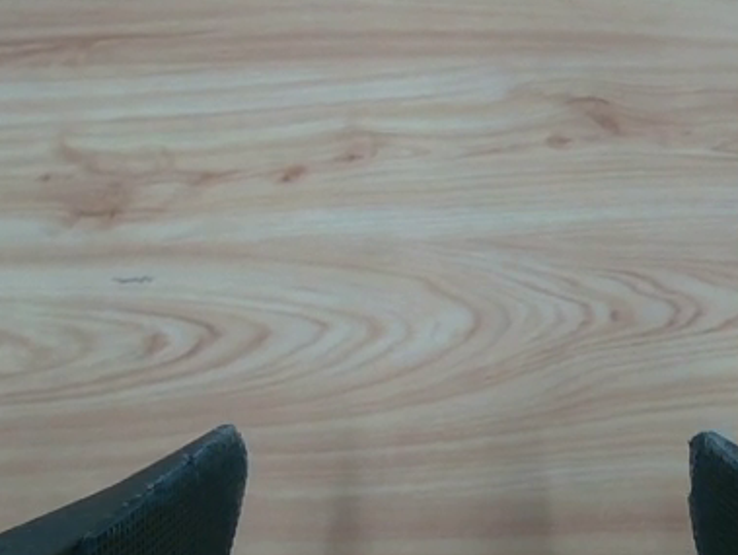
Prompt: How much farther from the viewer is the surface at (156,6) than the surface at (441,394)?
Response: 11.3 cm

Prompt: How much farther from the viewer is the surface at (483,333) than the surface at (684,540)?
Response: 4.4 cm

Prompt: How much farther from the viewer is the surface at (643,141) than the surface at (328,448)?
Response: 4.5 cm

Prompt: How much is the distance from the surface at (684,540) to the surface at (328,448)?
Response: 10.5 cm

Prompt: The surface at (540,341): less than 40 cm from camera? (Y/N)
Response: Y

